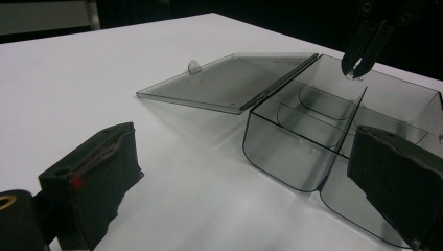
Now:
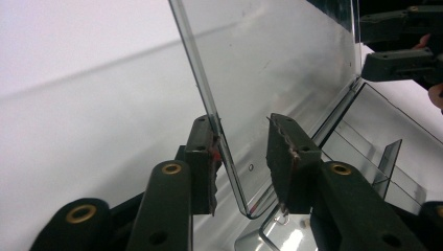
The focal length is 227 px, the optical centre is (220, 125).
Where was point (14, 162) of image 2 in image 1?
[91, 125]
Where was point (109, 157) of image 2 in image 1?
[148, 120]
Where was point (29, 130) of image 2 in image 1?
[97, 111]
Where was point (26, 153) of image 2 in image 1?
[97, 121]
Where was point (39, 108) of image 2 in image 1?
[100, 101]
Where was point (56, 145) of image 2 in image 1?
[114, 117]
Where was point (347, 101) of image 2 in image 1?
[308, 62]
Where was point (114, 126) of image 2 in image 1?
[149, 105]
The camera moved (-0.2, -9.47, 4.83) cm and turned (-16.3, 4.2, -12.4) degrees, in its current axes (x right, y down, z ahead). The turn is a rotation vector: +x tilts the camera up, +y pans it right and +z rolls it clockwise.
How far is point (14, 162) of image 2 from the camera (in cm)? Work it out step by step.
Same point in image 1: (91, 125)
Lens distortion: small
Without the rotation = (91, 125) rotated by (16.3, -4.2, 12.4) degrees = (70, 24)
Shift in y = 24 - 162 = -138 px
Pixels from centre = 24 - 125 = -101 px
Depth = (focal length · move down - pixels from centre · move ahead) / shift = (227 · (-9.47) - (-101) · 4.83) / (-138) = (-2149.69 - (-487.83)) / (-138) = -1661.86 / (-138) = 12.0 cm
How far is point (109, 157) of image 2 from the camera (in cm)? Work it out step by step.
Same point in image 1: (148, 120)
Lens distortion: small
Without the rotation = (148, 120) rotated by (16.3, -4.2, 12.4) degrees = (135, 33)
Shift in y = 33 - 157 = -124 px
Pixels from centre = 33 - 125 = -92 px
Depth = (focal length · move down - pixels from centre · move ahead) / shift = (227 · (-9.47) - (-92) · 4.83) / (-124) = (-2149.69 - (-444.36)) / (-124) = -1705.33 / (-124) = 13.8 cm
